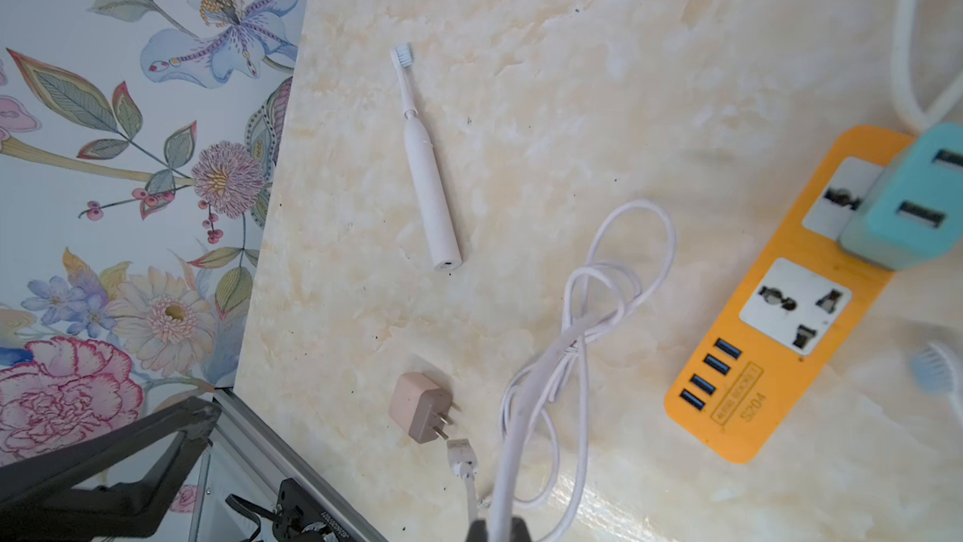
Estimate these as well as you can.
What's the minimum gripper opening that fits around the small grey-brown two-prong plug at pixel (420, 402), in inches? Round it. about 2 in
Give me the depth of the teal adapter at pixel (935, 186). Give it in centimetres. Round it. about 14 cm
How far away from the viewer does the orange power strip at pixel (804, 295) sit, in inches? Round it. about 8 in
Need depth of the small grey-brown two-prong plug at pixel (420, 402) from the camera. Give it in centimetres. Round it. about 33 cm
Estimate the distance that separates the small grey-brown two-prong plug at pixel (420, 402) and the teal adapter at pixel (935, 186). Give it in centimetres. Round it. about 31 cm
